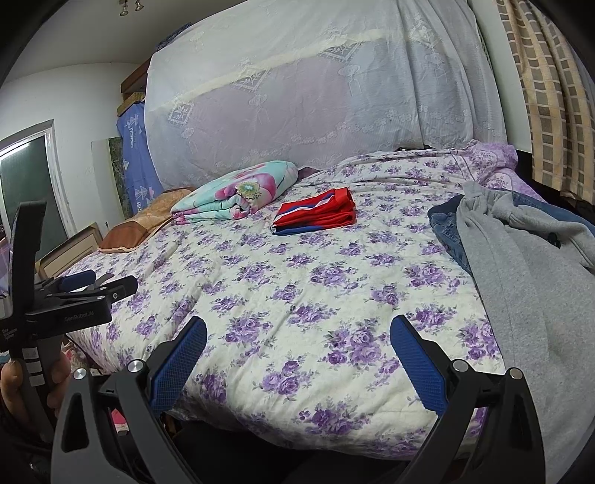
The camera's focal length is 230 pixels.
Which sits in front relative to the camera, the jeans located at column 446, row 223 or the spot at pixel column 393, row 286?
The spot at pixel column 393, row 286, it seems.
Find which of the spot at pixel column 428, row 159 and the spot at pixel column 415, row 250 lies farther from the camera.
the spot at pixel column 428, row 159
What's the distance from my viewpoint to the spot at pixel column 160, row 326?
It's 12.9 inches away.
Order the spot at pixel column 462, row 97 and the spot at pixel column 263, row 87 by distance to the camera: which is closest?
The spot at pixel column 462, row 97 is nearer.
